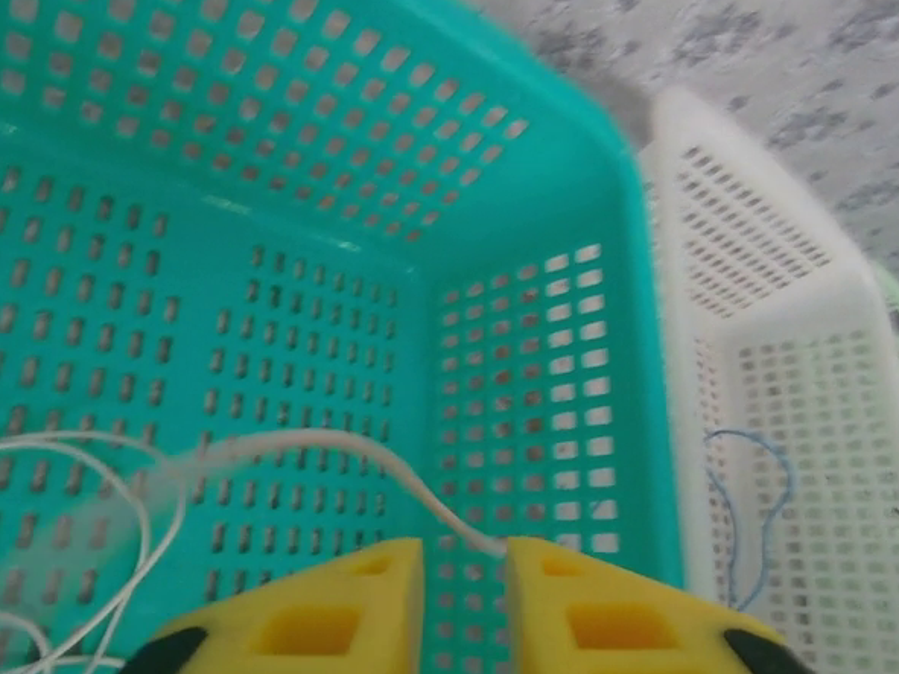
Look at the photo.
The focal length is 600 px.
Query: By how much should the gripper move forward to bring its tips level with the teal basket at <266, 204>? Tell me briefly.
Result: 16.7 cm along the approach axis.
Query: Move the jaws to point at the teal basket at <266, 204>: how far each way? Tell me briefly.
Result: The move is 7.8 cm left and 2.1 cm up.
Query: how far to the white basket at <779, 337> from the fingertips
Tell me briefly.
Result: I'd put it at 40.2 cm.
